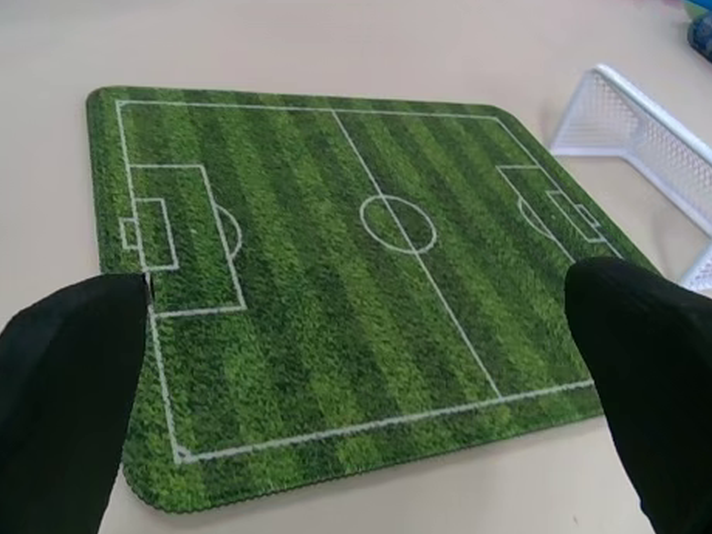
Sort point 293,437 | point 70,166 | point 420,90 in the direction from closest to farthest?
point 293,437 → point 70,166 → point 420,90

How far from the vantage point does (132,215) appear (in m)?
0.216

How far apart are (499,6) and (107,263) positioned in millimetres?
439

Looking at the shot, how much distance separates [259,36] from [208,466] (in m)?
0.269

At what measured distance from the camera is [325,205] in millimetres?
251

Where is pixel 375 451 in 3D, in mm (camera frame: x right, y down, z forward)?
(5, 52, 175)

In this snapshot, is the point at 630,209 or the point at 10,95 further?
the point at 630,209

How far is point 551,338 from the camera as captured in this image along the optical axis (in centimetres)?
22.9

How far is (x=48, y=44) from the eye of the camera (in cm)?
28.6

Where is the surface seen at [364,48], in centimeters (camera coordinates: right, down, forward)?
(0.5, -13.7, 37.6)

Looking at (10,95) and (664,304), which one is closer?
(664,304)

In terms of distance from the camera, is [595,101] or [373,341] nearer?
[373,341]

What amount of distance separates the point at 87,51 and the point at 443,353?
226 millimetres

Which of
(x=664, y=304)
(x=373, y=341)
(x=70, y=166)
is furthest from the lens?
(x=70, y=166)

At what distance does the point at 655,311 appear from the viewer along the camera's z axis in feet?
0.259

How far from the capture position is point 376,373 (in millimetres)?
195

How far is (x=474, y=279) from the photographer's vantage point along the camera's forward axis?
0.242 meters

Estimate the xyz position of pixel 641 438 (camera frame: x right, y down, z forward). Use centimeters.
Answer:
(3.9, 2.3, 8.4)

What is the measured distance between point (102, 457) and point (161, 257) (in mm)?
132

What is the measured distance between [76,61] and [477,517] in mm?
261

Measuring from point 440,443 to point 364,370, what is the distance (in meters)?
0.032

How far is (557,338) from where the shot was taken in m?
0.230

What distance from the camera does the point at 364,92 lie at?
0.334 metres
